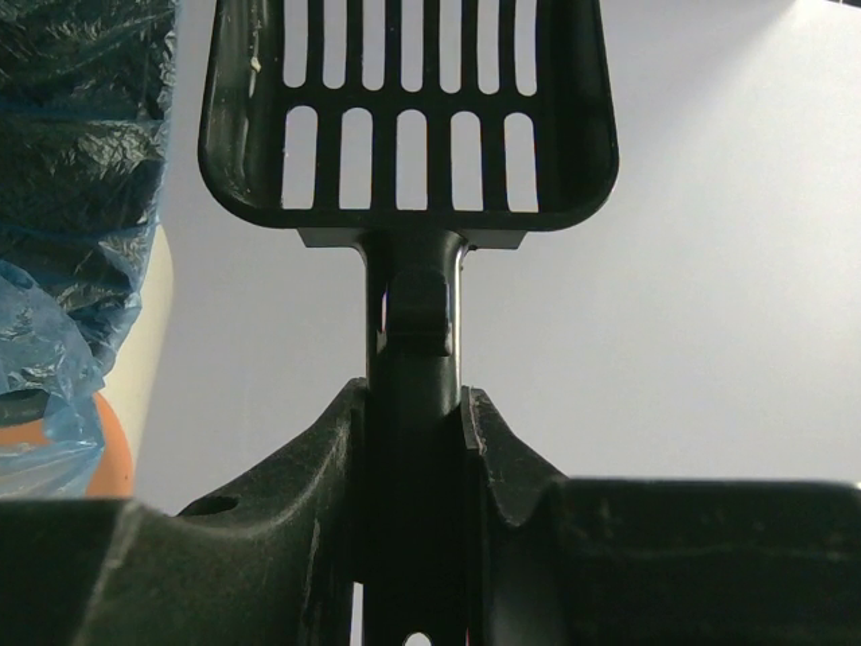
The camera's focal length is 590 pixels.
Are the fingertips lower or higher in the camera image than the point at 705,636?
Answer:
higher
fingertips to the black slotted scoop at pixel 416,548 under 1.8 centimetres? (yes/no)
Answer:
no
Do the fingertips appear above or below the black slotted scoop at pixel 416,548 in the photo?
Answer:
above
